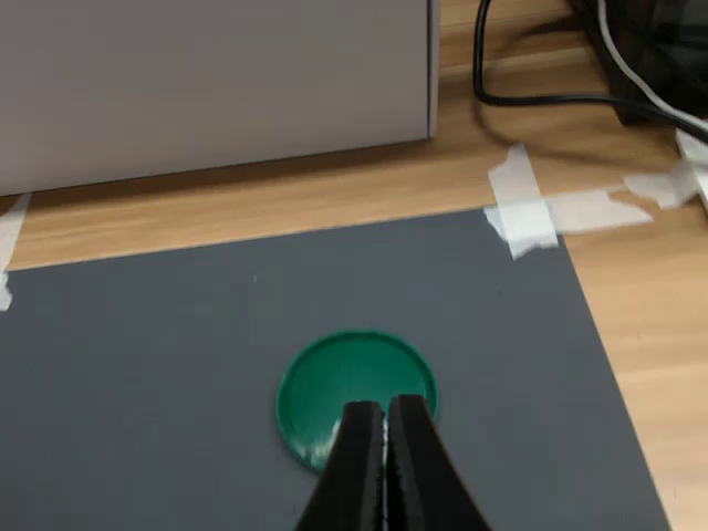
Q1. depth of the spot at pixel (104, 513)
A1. The spot at pixel (104, 513) sits about 346 millimetres away.

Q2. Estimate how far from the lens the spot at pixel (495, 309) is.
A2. It's about 393 millimetres away.

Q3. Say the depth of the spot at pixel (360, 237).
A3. Depth: 438 millimetres.

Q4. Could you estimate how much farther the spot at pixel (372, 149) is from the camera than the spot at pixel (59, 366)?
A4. It's 83 millimetres deeper.

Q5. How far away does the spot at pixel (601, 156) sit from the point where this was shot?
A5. Close to 458 millimetres.

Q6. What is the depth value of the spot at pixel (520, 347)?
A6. 376 millimetres.

